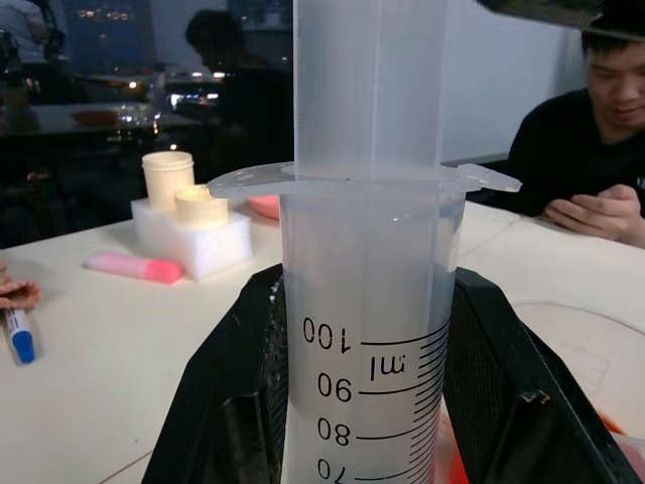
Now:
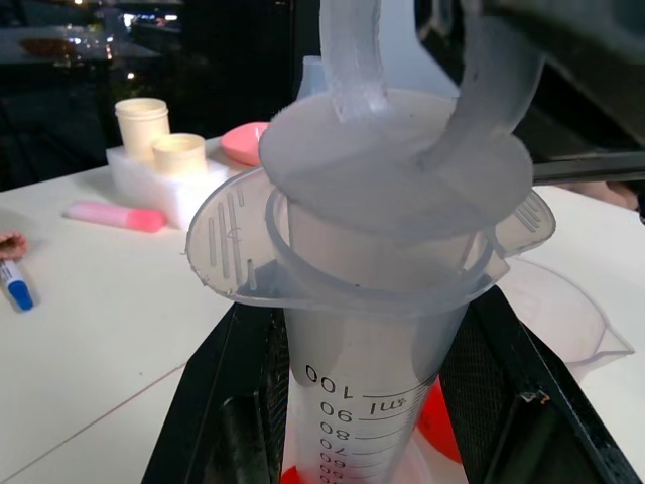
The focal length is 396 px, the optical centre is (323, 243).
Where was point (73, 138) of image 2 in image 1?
[112, 202]
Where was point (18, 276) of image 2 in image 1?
[25, 327]
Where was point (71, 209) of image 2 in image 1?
[91, 259]
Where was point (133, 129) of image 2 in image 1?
[158, 180]
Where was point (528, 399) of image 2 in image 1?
on the gripper
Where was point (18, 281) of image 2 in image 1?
[24, 332]
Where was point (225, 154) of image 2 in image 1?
[250, 208]
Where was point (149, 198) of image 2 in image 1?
[169, 248]
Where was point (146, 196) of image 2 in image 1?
[166, 246]
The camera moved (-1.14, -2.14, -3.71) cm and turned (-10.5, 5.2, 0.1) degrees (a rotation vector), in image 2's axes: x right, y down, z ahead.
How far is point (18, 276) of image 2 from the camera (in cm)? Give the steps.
Same point in image 1: (25, 327)
Lens distortion: too large to triangulate
Depth ≈ 36.9 cm
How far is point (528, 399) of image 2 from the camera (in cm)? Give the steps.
Same point in image 1: it moves with the camera, so can't triangulate
Depth ≈ 6.0 cm
